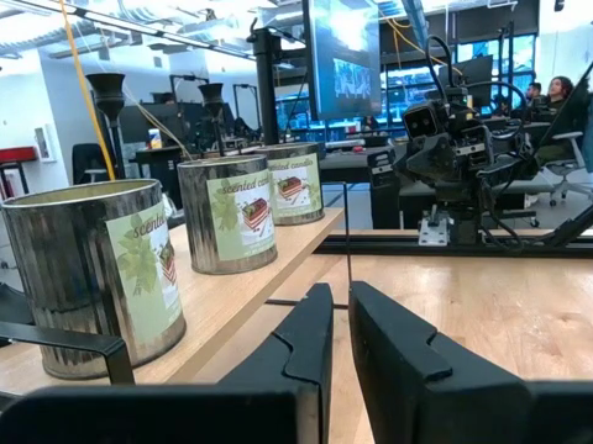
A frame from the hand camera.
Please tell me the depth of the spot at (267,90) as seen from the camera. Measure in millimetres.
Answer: Its depth is about 1291 millimetres.
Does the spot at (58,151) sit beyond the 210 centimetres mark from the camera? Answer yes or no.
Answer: Yes
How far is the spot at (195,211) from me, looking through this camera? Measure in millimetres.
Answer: The depth is 312 millimetres.
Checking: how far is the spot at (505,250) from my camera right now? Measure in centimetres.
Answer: 70.1 centimetres or so.
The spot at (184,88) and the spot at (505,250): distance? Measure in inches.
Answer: The distance is about 184.6 inches.
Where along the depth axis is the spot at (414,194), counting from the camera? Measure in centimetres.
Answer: Roughly 105.8 centimetres from the viewpoint.
